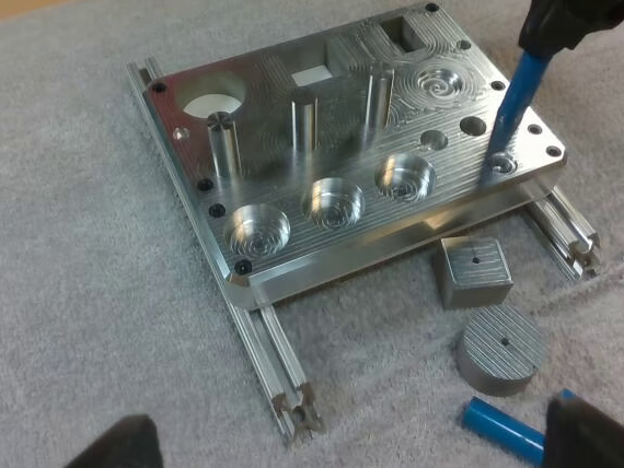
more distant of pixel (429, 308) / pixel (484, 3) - Pixel (484, 3)
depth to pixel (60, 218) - 46.3cm
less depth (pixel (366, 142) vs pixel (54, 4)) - Pixel (366, 142)
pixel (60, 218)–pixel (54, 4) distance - 22.9cm
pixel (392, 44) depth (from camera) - 48.9cm
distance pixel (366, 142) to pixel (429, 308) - 11.5cm
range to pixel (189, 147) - 42.9cm
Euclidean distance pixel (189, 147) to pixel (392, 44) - 17.0cm
